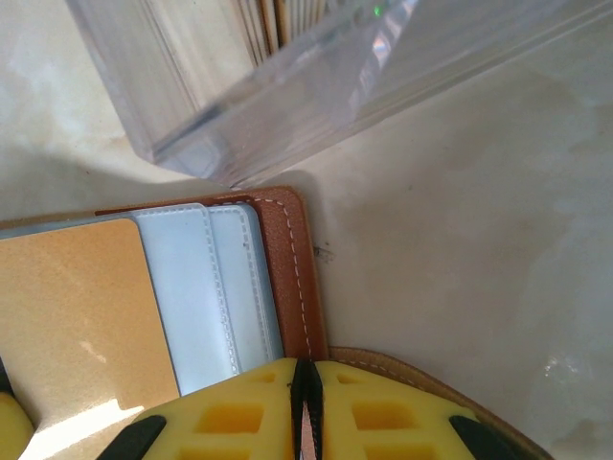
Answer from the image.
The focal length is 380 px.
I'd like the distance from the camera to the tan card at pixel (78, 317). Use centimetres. roughly 9.4 cm
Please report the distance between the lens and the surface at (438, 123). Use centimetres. roughly 7.5 cm
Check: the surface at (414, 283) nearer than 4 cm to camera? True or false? false
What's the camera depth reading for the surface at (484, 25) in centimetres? roughly 6.9 cm
